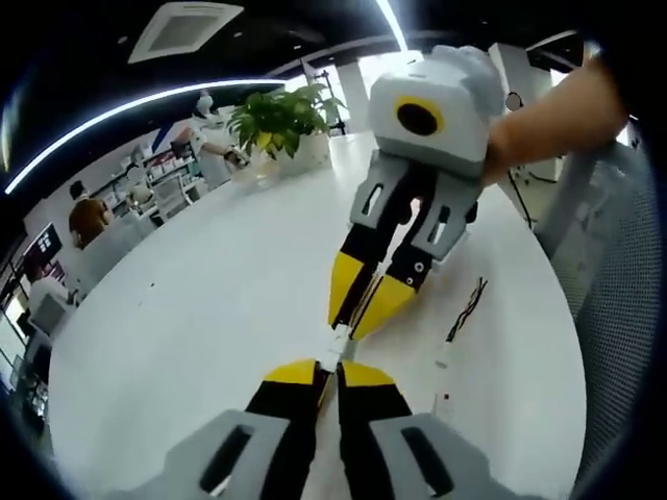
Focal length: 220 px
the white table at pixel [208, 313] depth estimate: 223 millimetres
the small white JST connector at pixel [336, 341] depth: 135 millimetres
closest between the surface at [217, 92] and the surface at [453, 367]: the surface at [453, 367]
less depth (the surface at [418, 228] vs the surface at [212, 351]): the surface at [418, 228]
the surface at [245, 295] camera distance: 235 millimetres
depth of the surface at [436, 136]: 102 millimetres
